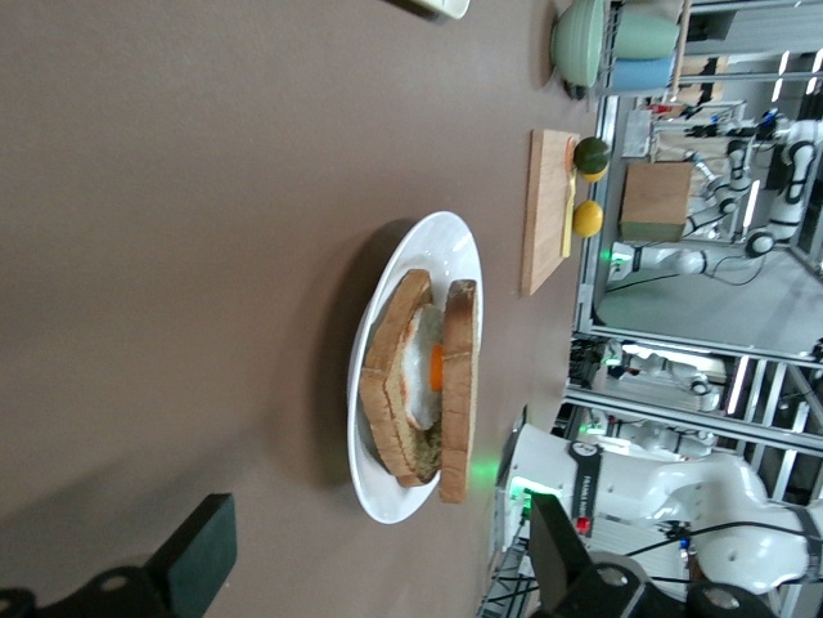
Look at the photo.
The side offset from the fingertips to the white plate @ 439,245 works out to twenty-seven millimetres right.
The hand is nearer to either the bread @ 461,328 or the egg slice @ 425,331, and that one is the bread.
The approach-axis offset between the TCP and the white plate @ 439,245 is two hundred twelve millimetres.
